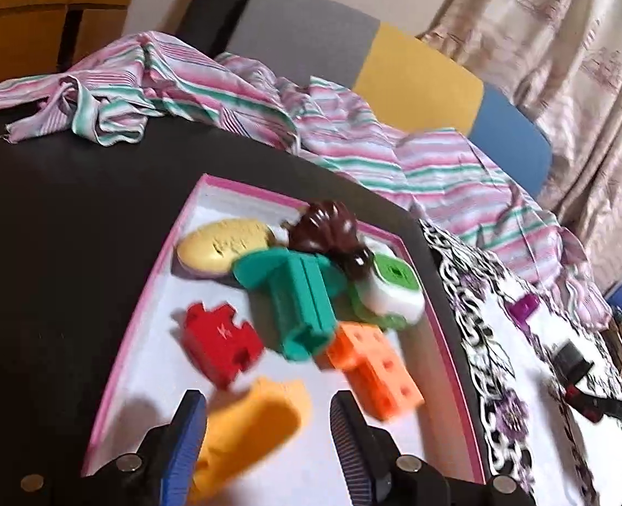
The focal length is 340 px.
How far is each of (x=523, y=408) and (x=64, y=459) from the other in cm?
35.7

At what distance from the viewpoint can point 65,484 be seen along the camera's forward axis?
0.169ft

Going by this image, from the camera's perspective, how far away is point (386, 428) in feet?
0.584

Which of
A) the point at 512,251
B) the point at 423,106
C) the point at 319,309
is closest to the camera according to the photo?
the point at 319,309

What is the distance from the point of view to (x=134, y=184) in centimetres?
27.2

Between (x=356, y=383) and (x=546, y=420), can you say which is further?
(x=546, y=420)

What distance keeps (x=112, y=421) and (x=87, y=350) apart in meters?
0.053

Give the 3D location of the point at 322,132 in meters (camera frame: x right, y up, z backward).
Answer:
(0.028, 0.243, -0.650)

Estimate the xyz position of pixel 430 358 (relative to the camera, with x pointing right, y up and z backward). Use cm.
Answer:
(8.6, -7.1, -22.0)

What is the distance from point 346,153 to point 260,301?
1.608 ft

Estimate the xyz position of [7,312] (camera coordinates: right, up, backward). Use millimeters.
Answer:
(-171, -26, -131)

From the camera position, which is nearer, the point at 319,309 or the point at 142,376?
the point at 142,376

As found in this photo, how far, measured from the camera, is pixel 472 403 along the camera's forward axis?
23.9 cm

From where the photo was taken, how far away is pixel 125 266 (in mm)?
197

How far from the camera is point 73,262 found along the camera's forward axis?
0.590 feet

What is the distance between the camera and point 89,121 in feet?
0.983

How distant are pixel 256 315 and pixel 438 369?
0.420ft

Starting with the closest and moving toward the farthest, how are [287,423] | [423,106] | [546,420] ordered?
[287,423]
[546,420]
[423,106]

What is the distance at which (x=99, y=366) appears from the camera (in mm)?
139

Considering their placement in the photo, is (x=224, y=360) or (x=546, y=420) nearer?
(x=224, y=360)

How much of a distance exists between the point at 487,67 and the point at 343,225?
1177 millimetres

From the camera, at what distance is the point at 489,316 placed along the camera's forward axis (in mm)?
359
